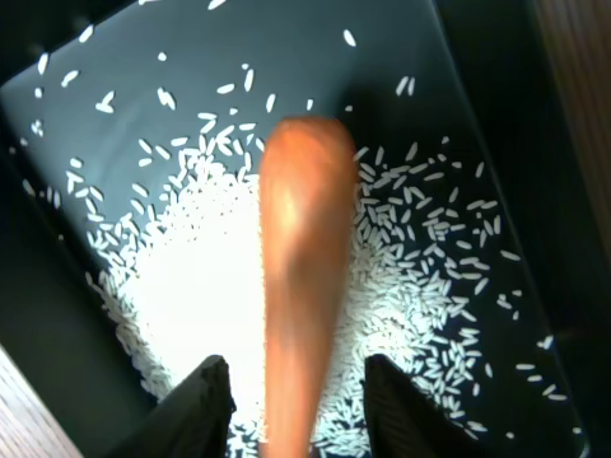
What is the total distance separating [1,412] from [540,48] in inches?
10.83

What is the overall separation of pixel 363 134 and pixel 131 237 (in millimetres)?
98

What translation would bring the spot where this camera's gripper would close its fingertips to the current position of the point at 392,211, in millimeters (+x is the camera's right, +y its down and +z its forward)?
(36, -40, 58)

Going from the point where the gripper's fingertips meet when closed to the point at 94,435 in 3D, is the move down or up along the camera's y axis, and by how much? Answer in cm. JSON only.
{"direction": "down", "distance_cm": 4.5}

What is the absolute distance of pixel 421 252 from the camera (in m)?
0.157

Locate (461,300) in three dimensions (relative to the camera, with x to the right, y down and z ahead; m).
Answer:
(0.060, 0.028, 0.162)

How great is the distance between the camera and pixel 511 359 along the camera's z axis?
6.62 inches

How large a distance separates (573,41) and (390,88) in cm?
6.0

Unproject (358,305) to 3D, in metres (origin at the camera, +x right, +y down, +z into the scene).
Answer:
(0.021, 0.031, 0.165)

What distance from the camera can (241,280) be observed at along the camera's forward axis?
0.164 m

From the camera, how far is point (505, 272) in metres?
0.157

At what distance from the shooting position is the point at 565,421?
175 mm

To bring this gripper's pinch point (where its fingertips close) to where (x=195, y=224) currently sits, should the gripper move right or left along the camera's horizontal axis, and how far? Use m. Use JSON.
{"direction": "left", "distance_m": 0.039}

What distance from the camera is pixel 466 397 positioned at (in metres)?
0.175

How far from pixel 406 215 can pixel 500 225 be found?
0.034 meters

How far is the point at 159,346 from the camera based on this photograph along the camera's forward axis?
17.7 cm

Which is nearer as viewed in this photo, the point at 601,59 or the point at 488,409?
the point at 601,59

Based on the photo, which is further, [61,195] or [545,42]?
[61,195]

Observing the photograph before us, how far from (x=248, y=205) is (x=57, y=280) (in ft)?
0.282

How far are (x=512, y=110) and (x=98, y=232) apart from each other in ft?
0.511

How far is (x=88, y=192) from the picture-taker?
0.518ft

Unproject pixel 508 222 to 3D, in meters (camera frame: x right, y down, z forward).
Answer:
(0.073, -0.003, 0.151)

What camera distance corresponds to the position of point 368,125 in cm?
14.4

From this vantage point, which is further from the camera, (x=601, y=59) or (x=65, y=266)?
(x=65, y=266)

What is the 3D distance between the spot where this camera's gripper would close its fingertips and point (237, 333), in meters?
0.081
